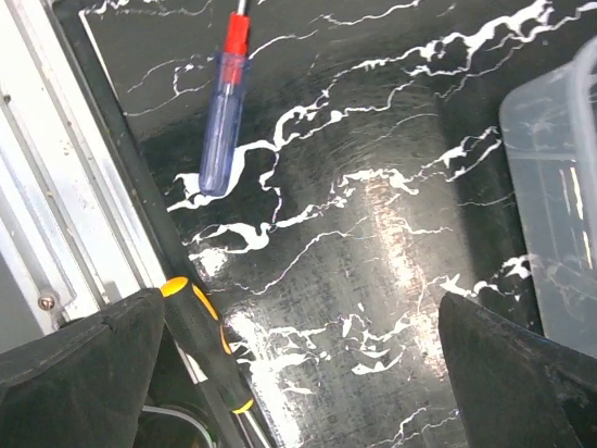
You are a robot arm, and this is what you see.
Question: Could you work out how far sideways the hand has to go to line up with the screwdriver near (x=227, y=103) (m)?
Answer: From here, 0.043m to the left.

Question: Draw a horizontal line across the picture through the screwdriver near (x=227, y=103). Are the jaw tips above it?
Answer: No.

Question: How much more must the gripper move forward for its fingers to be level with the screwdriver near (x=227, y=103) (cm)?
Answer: The screwdriver near (x=227, y=103): 15.5cm.

